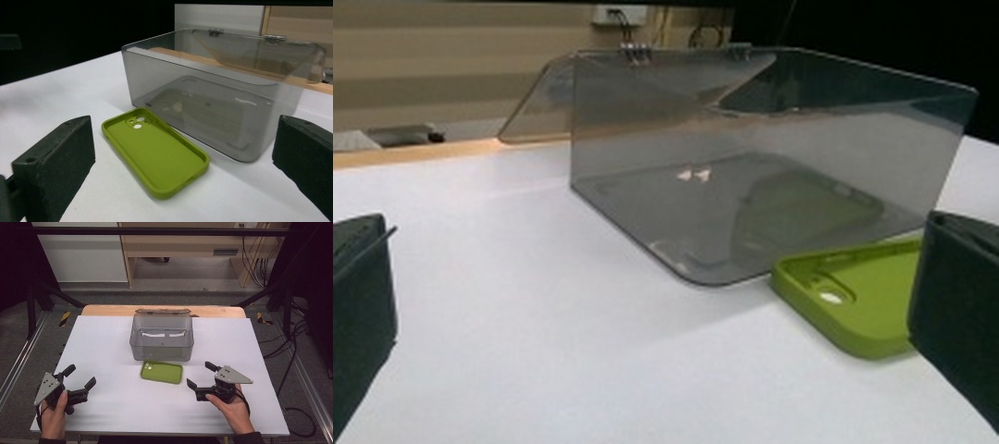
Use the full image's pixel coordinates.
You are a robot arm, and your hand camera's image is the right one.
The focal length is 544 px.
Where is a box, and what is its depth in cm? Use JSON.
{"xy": [762, 152], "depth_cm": 26.6}
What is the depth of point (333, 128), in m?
1.39
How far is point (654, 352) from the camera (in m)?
0.24
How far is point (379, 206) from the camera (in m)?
0.35
